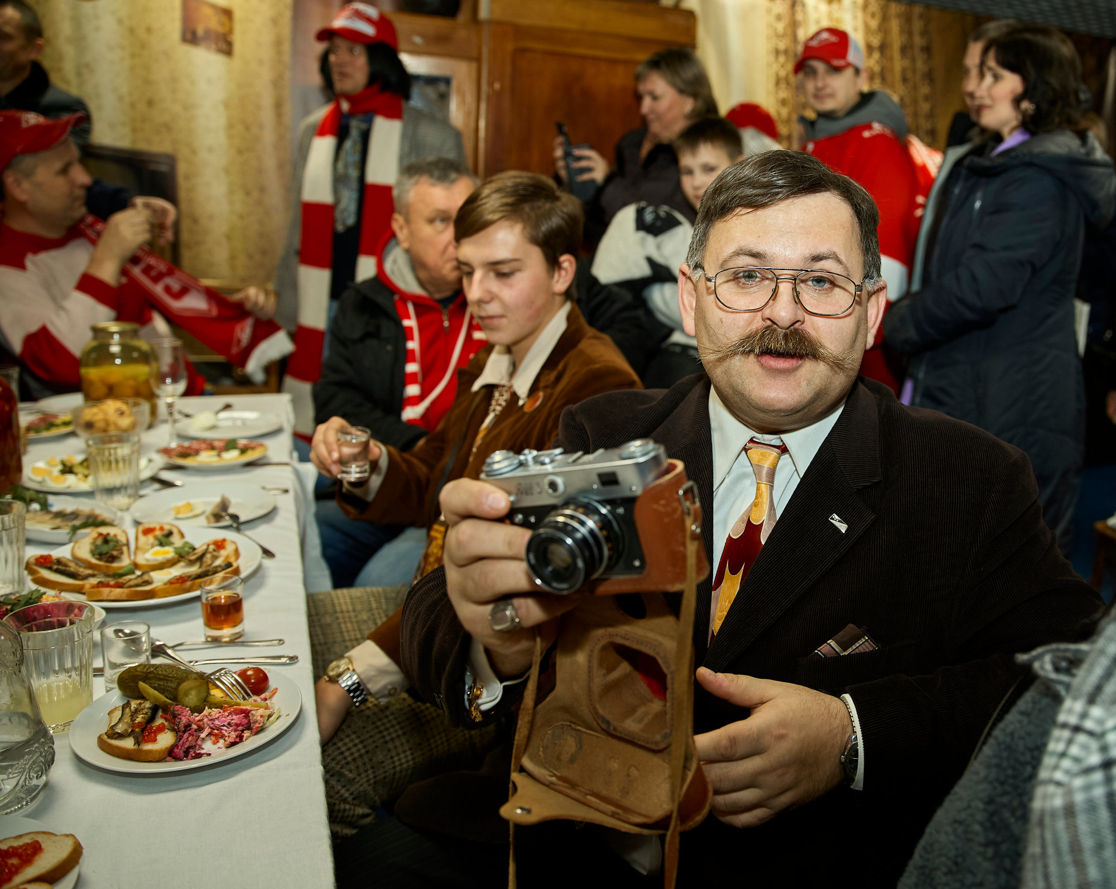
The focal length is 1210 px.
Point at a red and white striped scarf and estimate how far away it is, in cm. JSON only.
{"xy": [323, 228], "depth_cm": 289.8}
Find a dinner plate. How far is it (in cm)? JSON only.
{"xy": [115, 764], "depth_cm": 100.1}
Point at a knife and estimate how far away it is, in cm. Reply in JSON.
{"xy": [233, 659], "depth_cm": 118.2}
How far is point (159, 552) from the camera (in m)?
1.38
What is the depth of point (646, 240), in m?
2.31
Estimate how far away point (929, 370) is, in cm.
214.1
